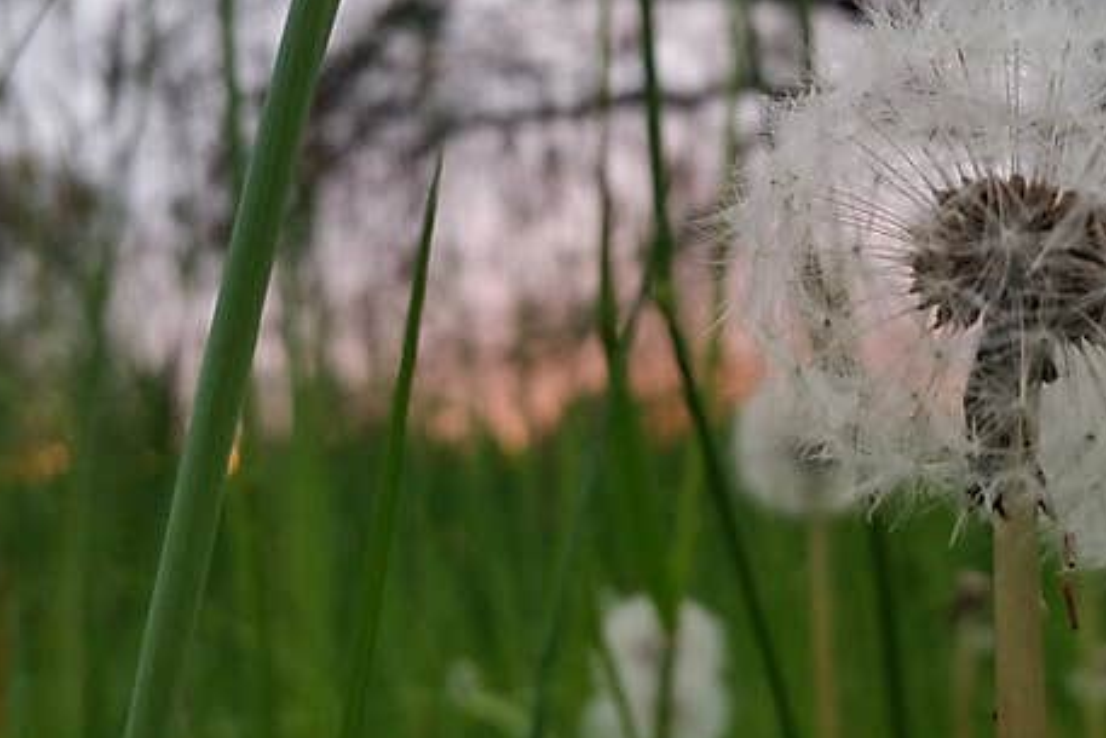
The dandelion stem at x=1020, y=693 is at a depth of 0.260 m.
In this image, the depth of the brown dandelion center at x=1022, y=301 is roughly 0.274 m.
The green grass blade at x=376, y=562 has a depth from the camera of 0.274 m.
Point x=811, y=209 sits 0.292 m from the camera.
